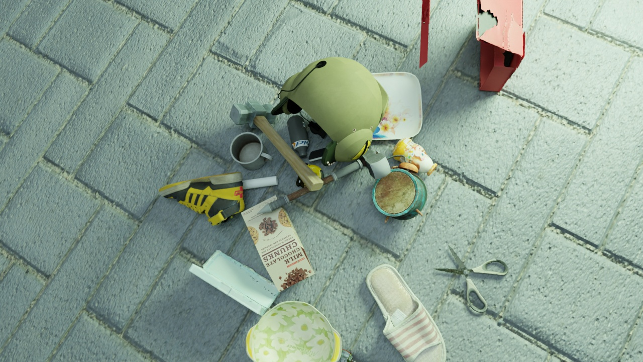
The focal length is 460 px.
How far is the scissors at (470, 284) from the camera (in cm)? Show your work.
Opposite edges: (448, 246), (501, 275)
Actual span across the line of sight ≈ 14.1 cm
Span in the image = sqrt((501 - 448)^2 + (275 - 246)^2) = 60 px
Distance = focal length * actual span / span in the image = 460 * 14.1 / 60 = 108.1 cm
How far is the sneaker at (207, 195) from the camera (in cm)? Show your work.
Opposite edges: (160, 194), (242, 177)
Actual span across the line of sight ≈ 21.1 cm
Span in the image = sqrt((242 - 160)^2 + (194 - 177)^2) = 84 px
Distance = focal length * actual span / span in the image = 460 * 21.1 / 84 = 115.5 cm
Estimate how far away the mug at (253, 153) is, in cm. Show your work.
Opposite edges: (238, 134), (259, 168)
Actual span across the line of sight ≈ 10.3 cm
Span in the image = sqrt((259 - 238)^2 + (168 - 134)^2) = 40 px
Distance = focal length * actual span / span in the image = 460 * 10.3 / 40 = 118.5 cm
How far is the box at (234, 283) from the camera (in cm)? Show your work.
Opposite edges: (192, 264), (266, 310)
Actual span across the line of sight ≈ 20.7 cm
Span in the image = sqrt((266 - 192)^2 + (310 - 264)^2) = 87 px
Distance = focal length * actual span / span in the image = 460 * 20.7 / 87 = 109.4 cm
